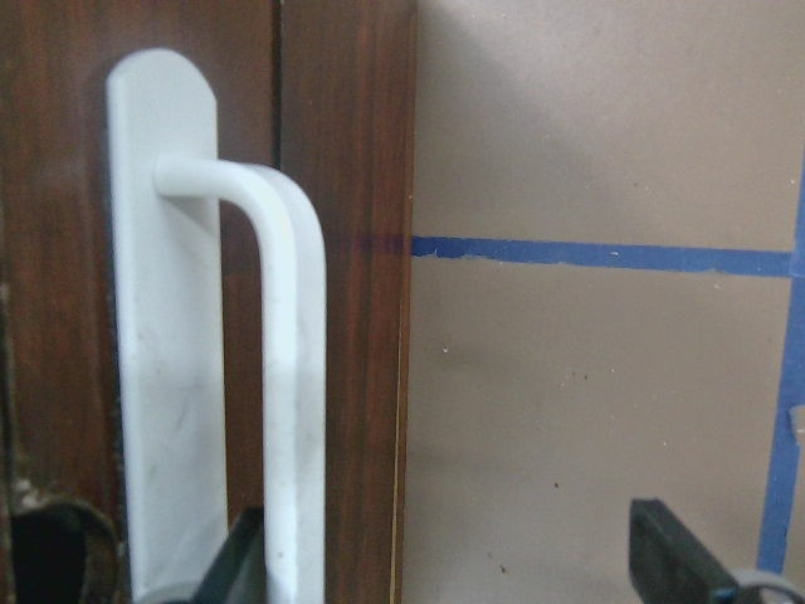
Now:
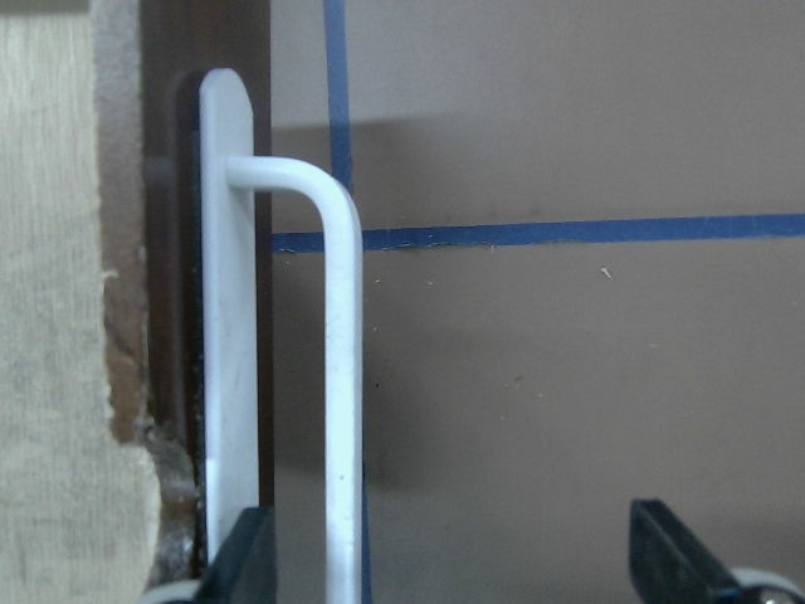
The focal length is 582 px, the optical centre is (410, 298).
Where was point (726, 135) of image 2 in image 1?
out of view
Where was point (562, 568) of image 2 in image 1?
out of view
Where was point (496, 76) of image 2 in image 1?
out of view
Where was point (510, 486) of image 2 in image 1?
out of view
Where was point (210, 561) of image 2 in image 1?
on the gripper
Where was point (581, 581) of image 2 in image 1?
out of view
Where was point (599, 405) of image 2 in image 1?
out of view
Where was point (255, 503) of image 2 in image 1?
on the gripper
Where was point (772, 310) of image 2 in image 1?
out of view
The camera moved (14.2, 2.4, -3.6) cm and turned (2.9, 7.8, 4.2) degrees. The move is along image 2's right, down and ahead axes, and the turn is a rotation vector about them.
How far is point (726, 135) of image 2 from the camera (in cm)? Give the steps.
Same point in image 1: out of view, so can't triangulate
Estimated depth ≈ 23.7 cm
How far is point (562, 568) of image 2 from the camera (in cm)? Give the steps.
Same point in image 1: out of view, so can't triangulate
Estimated depth ≈ 26.9 cm
